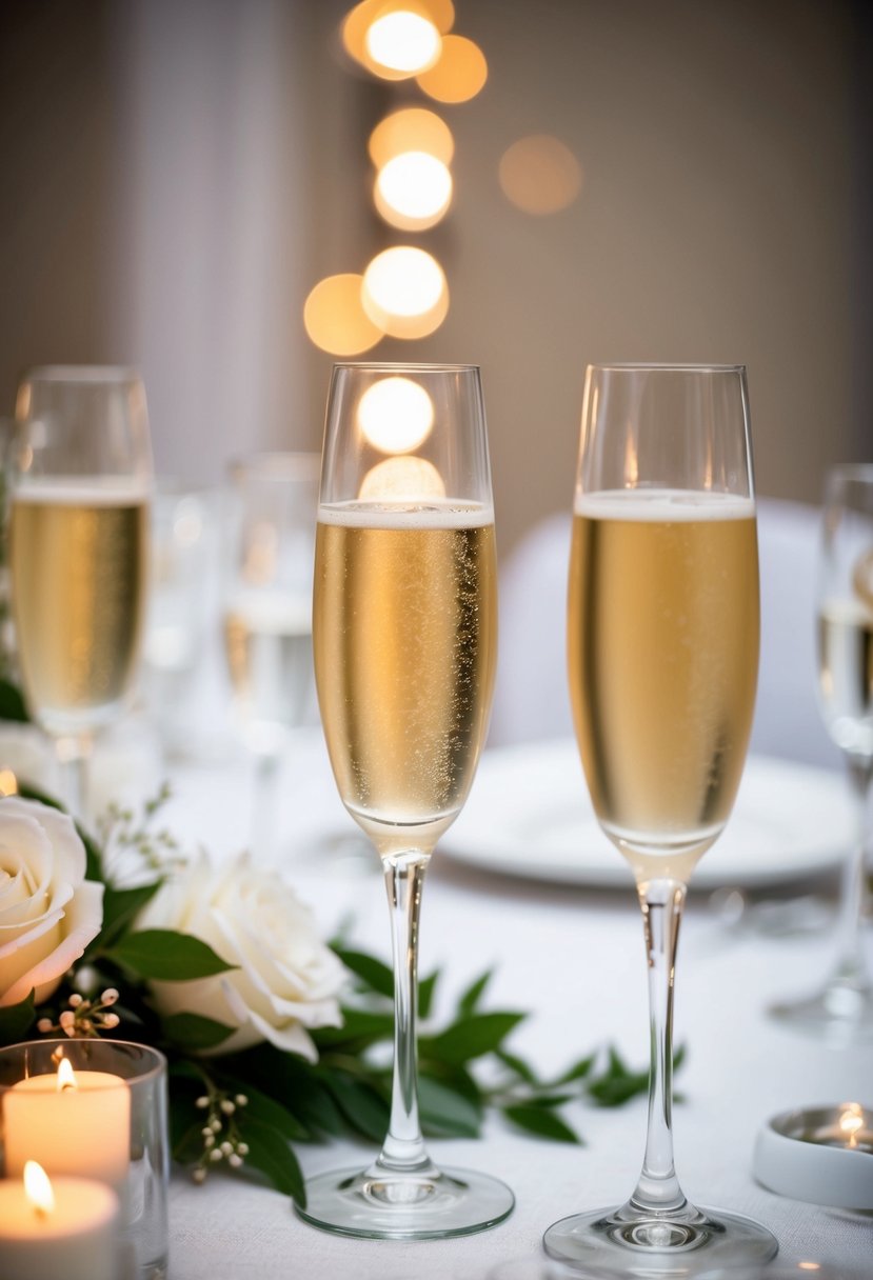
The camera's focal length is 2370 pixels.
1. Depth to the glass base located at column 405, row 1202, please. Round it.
0.62 metres
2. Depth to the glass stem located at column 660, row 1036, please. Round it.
0.60 metres
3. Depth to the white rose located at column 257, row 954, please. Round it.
0.64 metres
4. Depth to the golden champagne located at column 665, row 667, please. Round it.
0.61 metres
